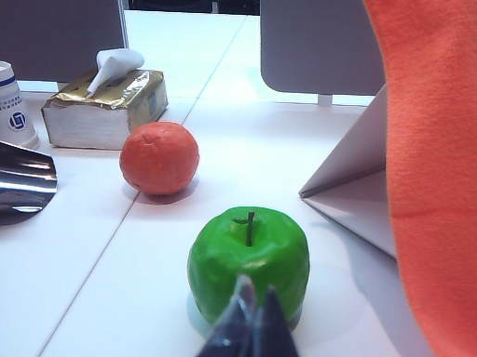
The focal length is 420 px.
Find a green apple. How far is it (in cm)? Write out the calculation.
Pixel: (250, 269)
Edge pixels: (187, 273), (309, 268)
Size in the image = sqrt((309 - 187)**2 + (273 - 268)**2) = 122 px
Physical size ~ 7.7 cm
Depth = focal length * physical size / size in the image = 420 * 7.7 / 122 = 26.5 cm
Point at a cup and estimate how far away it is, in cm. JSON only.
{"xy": [10, 105], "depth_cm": 46.6}
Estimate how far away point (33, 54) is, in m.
0.629
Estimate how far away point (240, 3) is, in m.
4.023
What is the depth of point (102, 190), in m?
0.429
